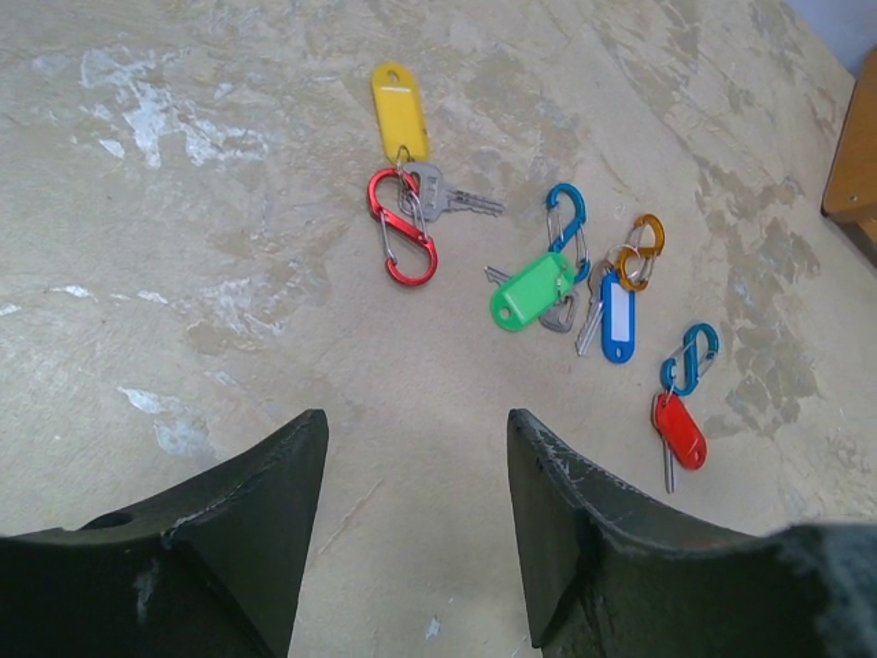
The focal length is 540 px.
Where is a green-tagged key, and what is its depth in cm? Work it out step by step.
Position in the image: (543, 281)
Opposite edges: (518, 274), (546, 309)
Apparent span = sqrt((546 - 518)^2 + (309 - 274)^2) = 45 px
Real span ≈ 2.2 cm
Distance from the camera = focal length * real span / apparent span = 540 * 2.2 / 45 = 26.4 cm
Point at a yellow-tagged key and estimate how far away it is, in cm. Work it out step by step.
Position in the image: (393, 85)
Opposite edges: (389, 62), (409, 160)
Apparent span = sqrt((409 - 389)^2 + (160 - 62)^2) = 100 px
Real span ≈ 4.7 cm
Distance from the camera = focal length * real span / apparent span = 540 * 4.7 / 100 = 25.4 cm
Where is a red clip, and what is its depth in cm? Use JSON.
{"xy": [388, 218], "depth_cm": 22.3}
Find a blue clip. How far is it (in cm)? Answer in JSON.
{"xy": [689, 343], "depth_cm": 29.5}
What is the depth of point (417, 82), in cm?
24.5
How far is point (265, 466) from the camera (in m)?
0.098
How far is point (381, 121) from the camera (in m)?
0.231
